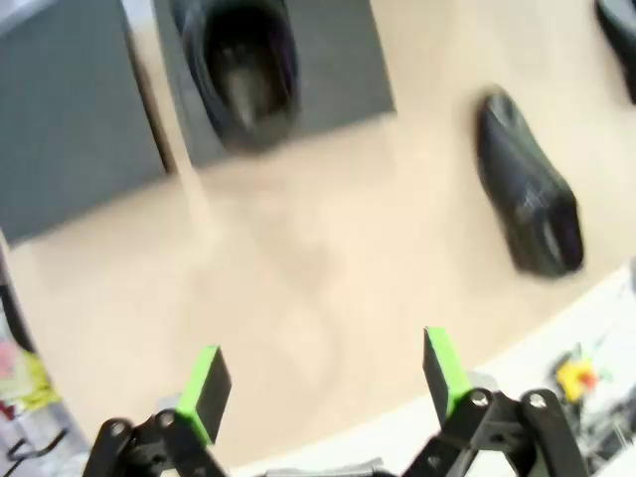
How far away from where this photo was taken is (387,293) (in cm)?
42.2

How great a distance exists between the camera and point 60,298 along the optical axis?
0.354 metres

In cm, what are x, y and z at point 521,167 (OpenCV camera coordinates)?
(23.9, -9.2, 38.0)

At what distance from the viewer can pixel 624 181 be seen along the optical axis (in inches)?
19.32

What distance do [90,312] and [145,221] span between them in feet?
0.433

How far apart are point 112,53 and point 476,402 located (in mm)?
375

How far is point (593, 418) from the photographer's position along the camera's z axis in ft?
2.207

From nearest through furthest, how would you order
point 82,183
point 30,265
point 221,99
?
1. point 221,99
2. point 82,183
3. point 30,265

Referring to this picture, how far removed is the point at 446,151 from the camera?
424mm

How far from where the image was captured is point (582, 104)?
18.22 inches

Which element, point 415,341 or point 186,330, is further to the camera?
point 415,341

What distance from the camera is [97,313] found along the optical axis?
364mm

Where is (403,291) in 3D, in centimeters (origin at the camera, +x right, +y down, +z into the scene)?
(10.0, 5.7, 42.6)

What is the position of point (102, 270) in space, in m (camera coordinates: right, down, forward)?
(-0.252, 0.030, 0.364)

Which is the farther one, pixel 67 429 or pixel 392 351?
pixel 67 429

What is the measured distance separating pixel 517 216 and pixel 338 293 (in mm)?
237

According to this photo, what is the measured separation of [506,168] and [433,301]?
0.189 meters

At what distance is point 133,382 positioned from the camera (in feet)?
1.230

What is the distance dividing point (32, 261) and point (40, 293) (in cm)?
4.1

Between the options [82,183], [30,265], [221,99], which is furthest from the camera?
[30,265]

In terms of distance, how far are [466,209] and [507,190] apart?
0.194 feet

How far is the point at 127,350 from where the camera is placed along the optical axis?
372 millimetres

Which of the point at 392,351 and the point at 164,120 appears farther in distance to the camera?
the point at 392,351
